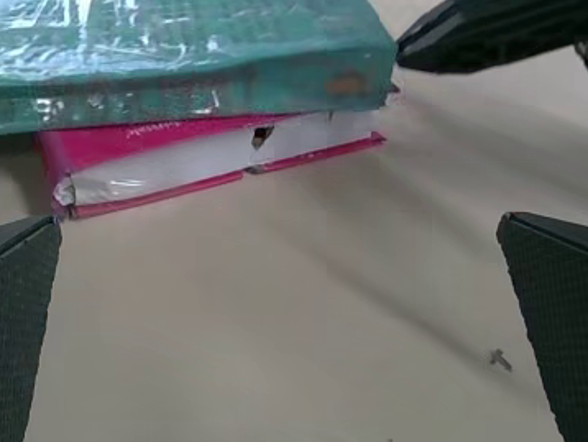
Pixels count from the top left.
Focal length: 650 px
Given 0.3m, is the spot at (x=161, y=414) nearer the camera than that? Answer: Yes
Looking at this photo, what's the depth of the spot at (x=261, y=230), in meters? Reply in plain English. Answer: The spot at (x=261, y=230) sits 0.249m from the camera.
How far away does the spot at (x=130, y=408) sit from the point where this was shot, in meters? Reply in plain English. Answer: The camera sees the spot at (x=130, y=408) at a depth of 0.181m.
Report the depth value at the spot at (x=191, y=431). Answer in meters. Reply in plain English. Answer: Along the camera's viewing axis, the spot at (x=191, y=431) is 0.178m out.
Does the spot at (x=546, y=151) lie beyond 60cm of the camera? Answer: No
